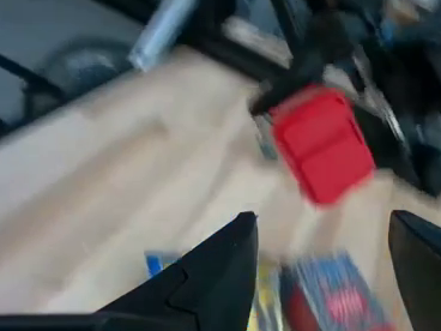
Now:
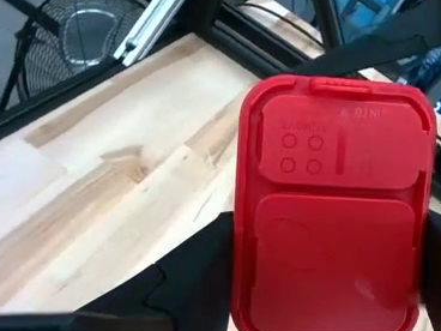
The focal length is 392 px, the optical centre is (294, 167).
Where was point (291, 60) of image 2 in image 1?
[268, 64]
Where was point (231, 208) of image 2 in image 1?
[234, 156]
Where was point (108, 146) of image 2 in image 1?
[139, 119]
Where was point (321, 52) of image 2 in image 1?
[291, 59]
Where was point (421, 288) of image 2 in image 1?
on the gripper
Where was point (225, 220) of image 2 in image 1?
on the gripper
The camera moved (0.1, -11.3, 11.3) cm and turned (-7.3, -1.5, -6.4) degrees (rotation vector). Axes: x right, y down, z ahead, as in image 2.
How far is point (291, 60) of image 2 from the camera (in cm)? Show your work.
Same point in image 1: (268, 64)
Lens distortion: small
With the camera's turn undone = (268, 64) rotated by (7.3, 1.5, 6.4) degrees = (292, 7)
Parallax in y = 7 − 60 = -53 px
Pixels from centre = 7 − 167 = -160 px
Depth = (focal length × move down − pixels from centre × move ahead) / parallax = (392 × (-11.3) − (-160) × 11.3) / (-53) = (-4429.6 − (-1808)) / (-53) = -2621.6 / (-53) = 49.5 cm
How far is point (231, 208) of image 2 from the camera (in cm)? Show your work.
Same point in image 1: (234, 156)
Lens distortion: small
With the camera's turn undone = (234, 156) rotated by (7.3, 1.5, 6.4) degrees = (248, 100)
Parallax in y = 100 − 208 = -108 px
Pixels from centre = 100 − 167 = -67 px
Depth = (focal length × move down − pixels from centre × move ahead) / parallax = (392 × (-11.3) − (-67) × 11.3) / (-108) = (-4429.6 − (-757.1)) / (-108) = -3672.5 / (-108) = 34.0 cm
